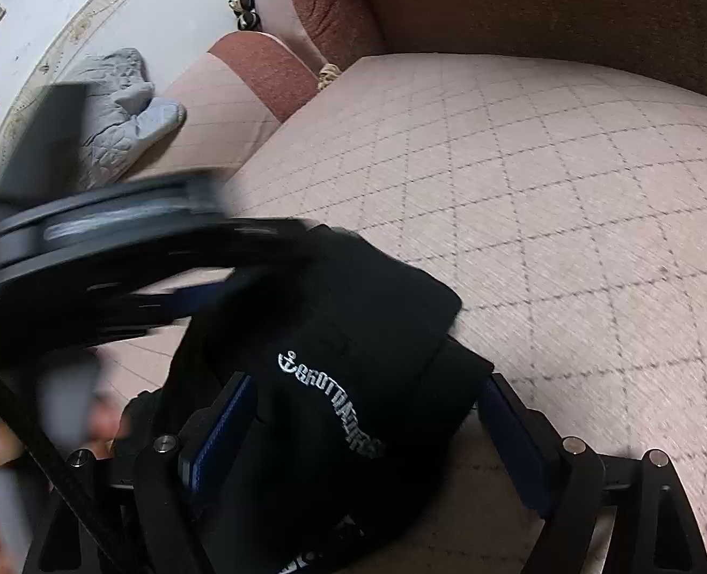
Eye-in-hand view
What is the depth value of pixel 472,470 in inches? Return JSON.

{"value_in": 4.3}

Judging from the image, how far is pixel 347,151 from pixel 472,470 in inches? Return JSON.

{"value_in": 11.3}

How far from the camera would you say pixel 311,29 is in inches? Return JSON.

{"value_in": 18.2}

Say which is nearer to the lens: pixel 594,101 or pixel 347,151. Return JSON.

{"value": "pixel 594,101"}

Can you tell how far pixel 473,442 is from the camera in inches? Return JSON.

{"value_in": 4.6}

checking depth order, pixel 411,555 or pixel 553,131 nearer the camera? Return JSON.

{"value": "pixel 411,555"}

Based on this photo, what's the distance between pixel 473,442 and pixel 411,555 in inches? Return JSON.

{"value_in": 2.2}

